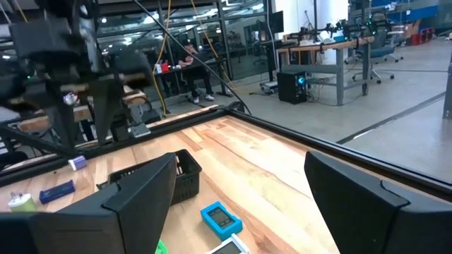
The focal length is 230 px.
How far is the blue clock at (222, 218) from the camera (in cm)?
34.0
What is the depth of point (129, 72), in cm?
27.8
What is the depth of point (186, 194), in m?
0.403
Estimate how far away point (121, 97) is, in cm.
29.7
